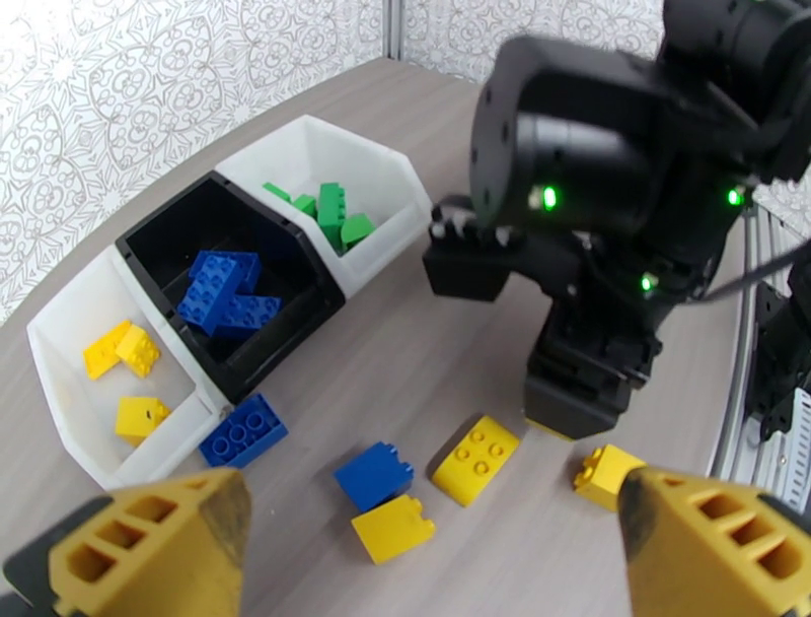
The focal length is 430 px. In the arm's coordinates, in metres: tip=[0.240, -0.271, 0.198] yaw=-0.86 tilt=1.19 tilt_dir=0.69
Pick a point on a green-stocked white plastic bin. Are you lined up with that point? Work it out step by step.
Green-stocked white plastic bin: pixel (397, 203)
Going straight down, the gripper lands at: (412, 562)
Offset right in the image ≈ -0.018 m
Offset up in the image ≈ 0.301 m
Image right, in the arm's axes = (cos(yaw), sin(yaw)) = (cos(-0.86), sin(-0.86)) = (0.652, -0.758)
Image up, in the arm's axes = (-sin(yaw), cos(yaw)) = (0.758, 0.652)
Move = offset right * image right + offset up * image up = -0.018 * (0.652, -0.758) + 0.301 * (0.758, 0.652) = (0.216, 0.210) m
Goal = tip + move = (0.240, -0.271) + (0.216, 0.210) = (0.456, -0.061) m
Length of the move = sqrt(0.216^2 + 0.210^2) = 0.301 m
Lined up (within 0.02 m)? 0.301 >= 0.02, so no
